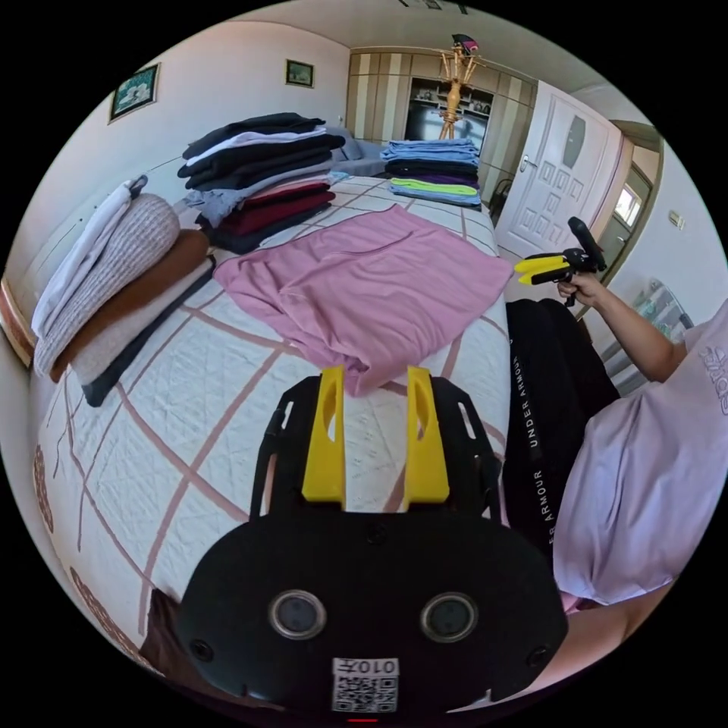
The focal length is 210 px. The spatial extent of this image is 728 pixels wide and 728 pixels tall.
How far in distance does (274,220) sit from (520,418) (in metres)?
0.715

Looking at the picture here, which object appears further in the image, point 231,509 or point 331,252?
point 331,252

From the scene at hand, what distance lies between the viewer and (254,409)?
229 millimetres

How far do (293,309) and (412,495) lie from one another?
0.969 ft

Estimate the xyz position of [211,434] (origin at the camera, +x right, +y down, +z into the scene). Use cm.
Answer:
(-18.3, 7.5, 20.8)

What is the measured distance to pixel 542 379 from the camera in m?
0.336

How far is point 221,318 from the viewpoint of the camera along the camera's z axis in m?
0.303

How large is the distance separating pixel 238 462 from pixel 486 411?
0.301 m

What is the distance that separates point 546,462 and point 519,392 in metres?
0.153

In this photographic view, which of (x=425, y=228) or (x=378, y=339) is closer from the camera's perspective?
(x=378, y=339)

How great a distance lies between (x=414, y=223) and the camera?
514 mm

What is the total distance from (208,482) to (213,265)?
16.70 inches

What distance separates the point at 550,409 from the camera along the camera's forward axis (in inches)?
11.86

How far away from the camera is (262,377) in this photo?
0.251m

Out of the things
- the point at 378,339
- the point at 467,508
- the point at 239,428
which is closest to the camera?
the point at 467,508

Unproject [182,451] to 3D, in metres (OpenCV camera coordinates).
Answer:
(-0.226, 0.097, 0.192)

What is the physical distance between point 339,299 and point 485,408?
26.3cm

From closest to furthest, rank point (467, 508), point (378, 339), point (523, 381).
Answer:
point (467, 508) < point (378, 339) < point (523, 381)

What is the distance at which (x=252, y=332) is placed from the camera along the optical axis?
0.946 ft

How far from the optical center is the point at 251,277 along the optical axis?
1.074 feet

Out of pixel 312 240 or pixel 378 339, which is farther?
pixel 312 240

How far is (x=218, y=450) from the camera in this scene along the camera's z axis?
0.200m

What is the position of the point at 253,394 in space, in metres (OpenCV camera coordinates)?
(-0.137, 0.027, 0.238)
